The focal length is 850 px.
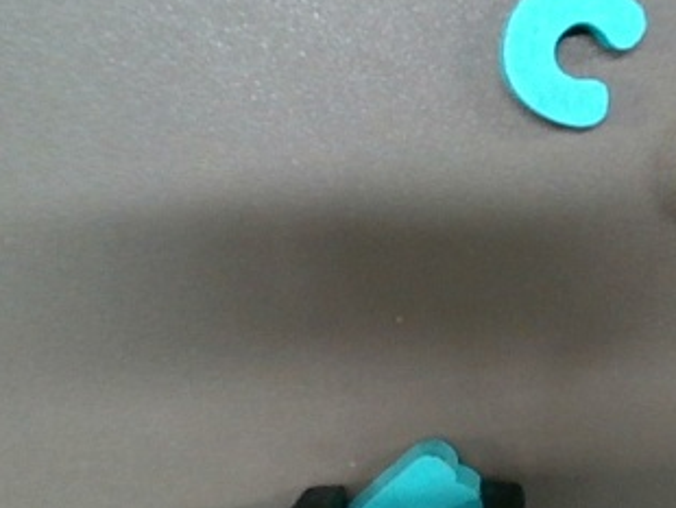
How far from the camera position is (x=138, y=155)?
0.15 meters

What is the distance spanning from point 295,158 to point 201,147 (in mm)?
16

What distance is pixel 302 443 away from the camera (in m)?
0.16

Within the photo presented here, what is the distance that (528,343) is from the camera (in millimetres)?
152

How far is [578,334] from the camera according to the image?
0.496 ft

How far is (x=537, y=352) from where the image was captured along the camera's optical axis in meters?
0.15

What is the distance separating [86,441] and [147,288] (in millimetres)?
30

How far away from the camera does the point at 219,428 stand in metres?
0.16

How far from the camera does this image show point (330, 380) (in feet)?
0.51

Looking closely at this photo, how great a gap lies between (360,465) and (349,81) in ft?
0.23

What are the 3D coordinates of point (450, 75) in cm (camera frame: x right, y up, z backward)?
(2.0, 3.1, -14.5)

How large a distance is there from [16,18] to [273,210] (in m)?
0.05

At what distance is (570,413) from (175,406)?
0.235ft

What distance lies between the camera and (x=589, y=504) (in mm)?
156

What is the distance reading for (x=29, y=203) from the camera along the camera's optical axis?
0.15 meters

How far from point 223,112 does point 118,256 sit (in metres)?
0.03

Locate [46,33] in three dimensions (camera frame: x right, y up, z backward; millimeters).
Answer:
(-49, 37, -149)

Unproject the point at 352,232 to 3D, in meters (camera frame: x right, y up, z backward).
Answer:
(0.003, 0.004, -0.151)
